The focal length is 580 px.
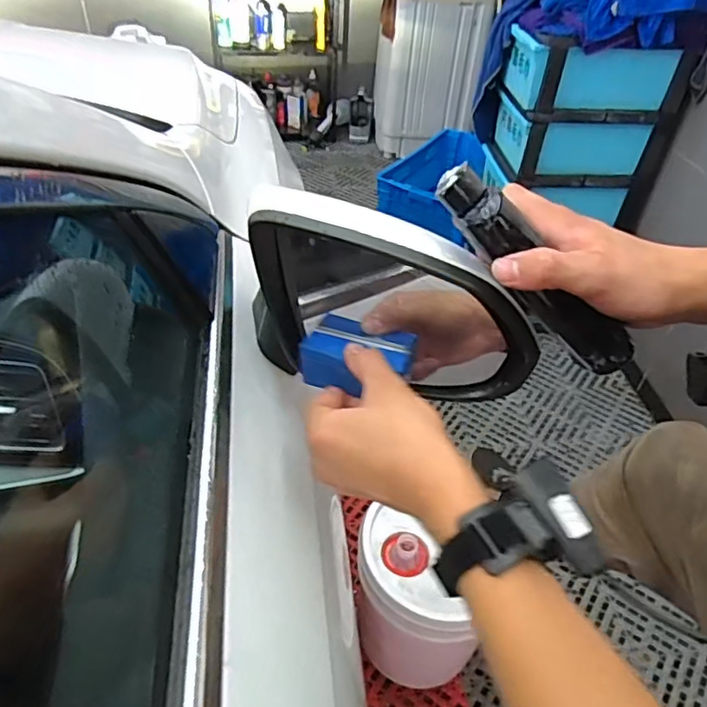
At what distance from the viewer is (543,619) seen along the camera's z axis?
11.74 inches

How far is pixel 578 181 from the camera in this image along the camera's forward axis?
1659 millimetres

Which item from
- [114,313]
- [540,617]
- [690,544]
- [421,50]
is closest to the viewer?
[540,617]

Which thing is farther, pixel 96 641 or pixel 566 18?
pixel 566 18

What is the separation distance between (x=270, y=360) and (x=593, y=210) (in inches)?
57.33

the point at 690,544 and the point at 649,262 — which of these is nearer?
the point at 649,262

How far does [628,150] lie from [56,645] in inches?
67.83

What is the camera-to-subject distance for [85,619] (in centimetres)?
40.0

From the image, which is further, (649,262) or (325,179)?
(325,179)

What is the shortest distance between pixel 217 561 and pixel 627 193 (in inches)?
67.47

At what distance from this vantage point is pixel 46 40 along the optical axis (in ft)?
4.460

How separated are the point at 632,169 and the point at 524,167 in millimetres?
319

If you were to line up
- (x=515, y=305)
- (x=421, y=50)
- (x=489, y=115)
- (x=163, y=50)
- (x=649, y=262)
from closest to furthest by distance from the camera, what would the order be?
1. (x=649, y=262)
2. (x=515, y=305)
3. (x=163, y=50)
4. (x=489, y=115)
5. (x=421, y=50)

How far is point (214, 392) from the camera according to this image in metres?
0.438

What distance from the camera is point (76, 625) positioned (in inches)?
15.60

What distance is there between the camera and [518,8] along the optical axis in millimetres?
1558

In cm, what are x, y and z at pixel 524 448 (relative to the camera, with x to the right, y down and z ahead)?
(49.7, 27.5, 169.2)

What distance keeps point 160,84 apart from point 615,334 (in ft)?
4.453

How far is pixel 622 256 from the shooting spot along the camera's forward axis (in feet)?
1.118

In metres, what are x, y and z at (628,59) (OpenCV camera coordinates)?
(0.673, -0.720, 1.425)

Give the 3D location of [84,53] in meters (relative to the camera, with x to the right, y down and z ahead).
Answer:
(-0.631, -0.704, 1.367)

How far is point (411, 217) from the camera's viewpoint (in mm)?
2115

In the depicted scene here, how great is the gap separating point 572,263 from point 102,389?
0.367 meters
